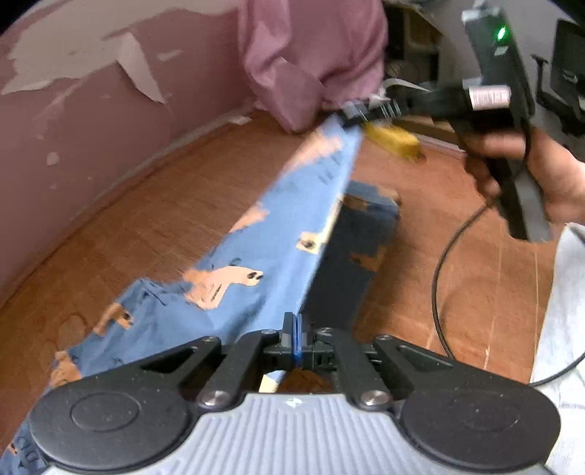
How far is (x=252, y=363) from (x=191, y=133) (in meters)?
0.679

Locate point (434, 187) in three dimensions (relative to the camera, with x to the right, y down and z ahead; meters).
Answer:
(0.227, -0.099, 0.396)

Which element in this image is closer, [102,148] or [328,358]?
[328,358]

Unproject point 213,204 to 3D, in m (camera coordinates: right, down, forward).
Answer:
(-0.120, -0.065, 0.386)

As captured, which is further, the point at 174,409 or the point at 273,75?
the point at 273,75

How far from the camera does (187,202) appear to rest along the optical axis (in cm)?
39.5

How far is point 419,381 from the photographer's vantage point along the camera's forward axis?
62 millimetres

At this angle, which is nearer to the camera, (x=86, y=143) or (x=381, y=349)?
(x=381, y=349)

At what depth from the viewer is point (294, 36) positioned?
1.651ft

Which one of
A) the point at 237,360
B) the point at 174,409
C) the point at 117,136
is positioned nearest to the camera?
the point at 174,409

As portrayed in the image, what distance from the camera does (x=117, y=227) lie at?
36.9 centimetres

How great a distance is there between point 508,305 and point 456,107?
22.9cm

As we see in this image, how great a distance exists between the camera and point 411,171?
1.423ft

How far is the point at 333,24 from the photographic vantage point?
0.513 m

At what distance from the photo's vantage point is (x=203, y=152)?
0.529 metres

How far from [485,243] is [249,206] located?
331 mm

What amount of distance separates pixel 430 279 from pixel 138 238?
1.258ft

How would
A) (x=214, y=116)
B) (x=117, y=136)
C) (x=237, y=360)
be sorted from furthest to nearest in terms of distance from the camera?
(x=214, y=116), (x=117, y=136), (x=237, y=360)

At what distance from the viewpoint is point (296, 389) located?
7.70 inches

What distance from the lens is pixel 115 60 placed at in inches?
14.77

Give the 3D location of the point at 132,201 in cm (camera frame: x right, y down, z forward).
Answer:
(-29.0, -8.3, 42.1)

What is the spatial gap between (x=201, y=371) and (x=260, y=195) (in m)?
0.342

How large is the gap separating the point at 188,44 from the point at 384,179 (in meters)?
0.567
